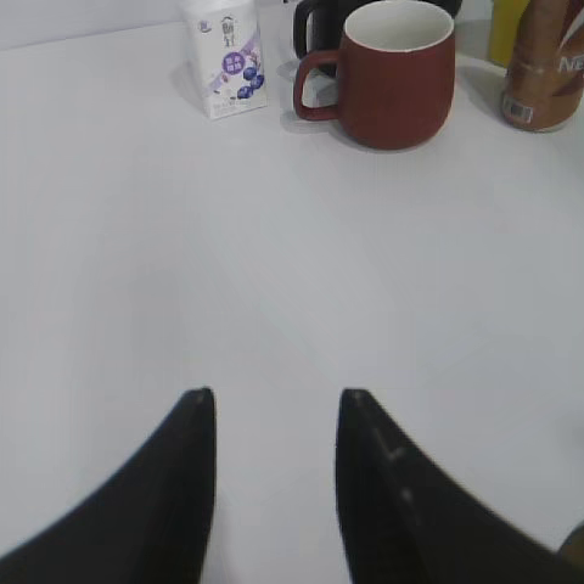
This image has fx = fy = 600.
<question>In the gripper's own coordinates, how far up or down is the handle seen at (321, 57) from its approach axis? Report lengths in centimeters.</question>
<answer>up by 6.3cm</answer>
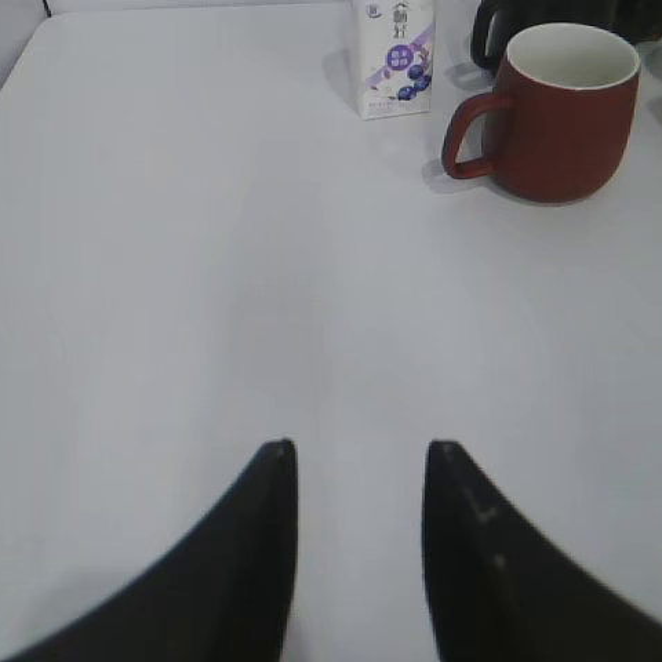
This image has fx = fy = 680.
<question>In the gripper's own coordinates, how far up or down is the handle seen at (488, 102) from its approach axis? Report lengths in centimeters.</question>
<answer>up by 4.4cm</answer>
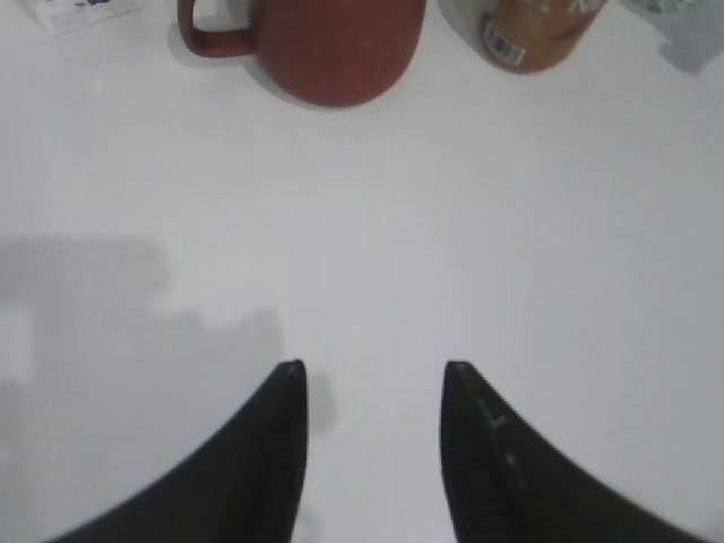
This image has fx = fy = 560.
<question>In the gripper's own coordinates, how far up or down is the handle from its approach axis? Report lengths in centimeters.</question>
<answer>up by 7.3cm</answer>
